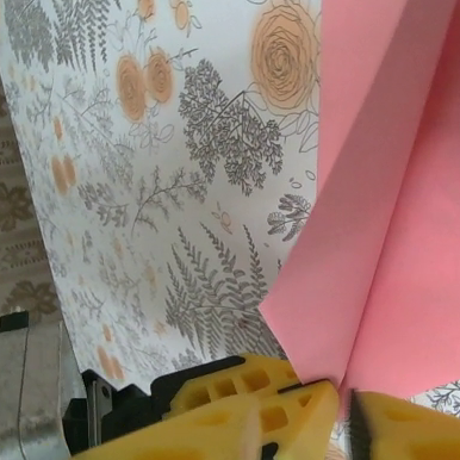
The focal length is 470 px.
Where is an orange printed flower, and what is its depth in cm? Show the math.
Position in the image: (285, 42)
Edges: (285, 4), (285, 112)
Size in the image = 112 - 4 = 108 px
Physical size ≈ 4.0 cm
Depth = focal length · physical size / size in the image = 470 · 4.0 / 108 = 17.4 cm
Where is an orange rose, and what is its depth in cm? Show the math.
Position in the image: (157, 69)
Edges: (159, 49), (159, 101)
Size in the image = 101 - 49 = 52 px
Physical size ≈ 2.8 cm
Depth = focal length · physical size / size in the image = 470 · 2.8 / 52 = 25.3 cm
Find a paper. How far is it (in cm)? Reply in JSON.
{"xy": [404, 314], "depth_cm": 16.8}
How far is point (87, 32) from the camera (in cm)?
31.9
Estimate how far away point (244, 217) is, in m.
0.23
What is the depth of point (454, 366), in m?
0.16
